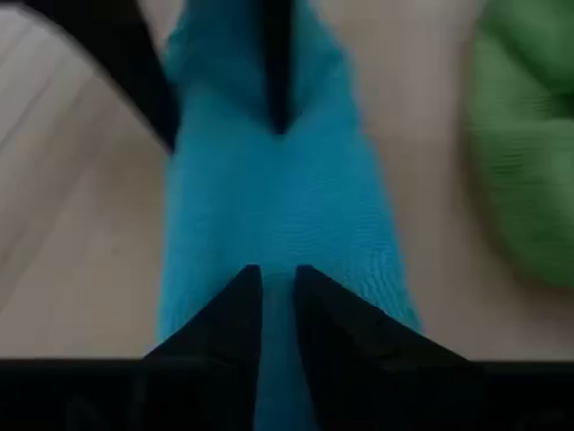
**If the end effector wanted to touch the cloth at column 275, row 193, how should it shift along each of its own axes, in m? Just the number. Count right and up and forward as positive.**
(-0.001, 0.019, 0.029)

